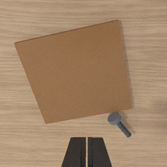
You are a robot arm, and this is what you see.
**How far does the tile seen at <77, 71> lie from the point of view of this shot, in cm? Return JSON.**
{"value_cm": 18.2}

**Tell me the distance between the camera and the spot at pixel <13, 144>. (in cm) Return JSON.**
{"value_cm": 22.8}

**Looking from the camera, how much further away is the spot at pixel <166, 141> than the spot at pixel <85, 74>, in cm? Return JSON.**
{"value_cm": 4.1}

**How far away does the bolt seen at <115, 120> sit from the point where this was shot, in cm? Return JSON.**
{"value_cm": 19.6}

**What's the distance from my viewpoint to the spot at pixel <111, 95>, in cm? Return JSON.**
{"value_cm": 19.3}

